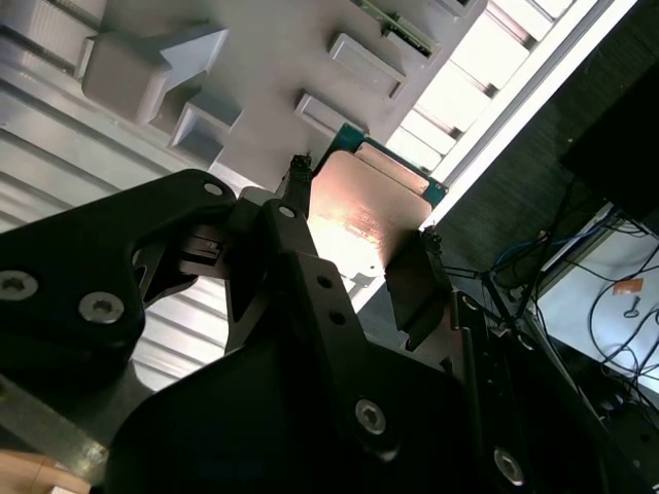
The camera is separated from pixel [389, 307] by 156.4 cm.
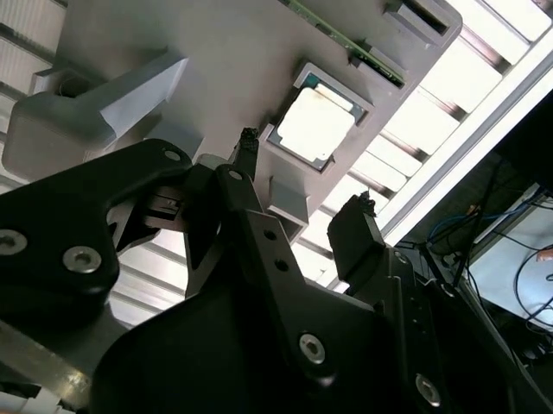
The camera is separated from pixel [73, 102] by 11.9 cm.
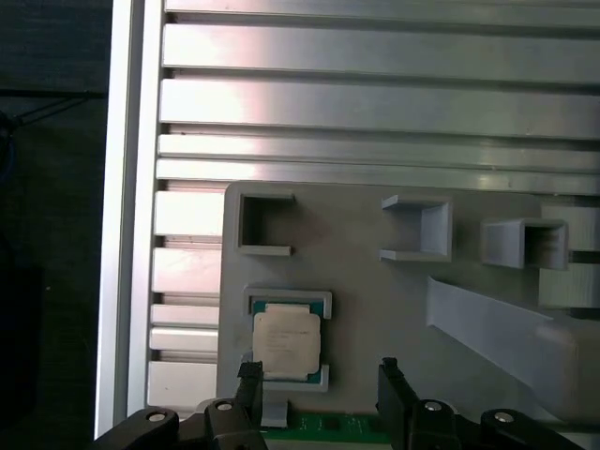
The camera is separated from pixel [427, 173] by 26.1 cm.
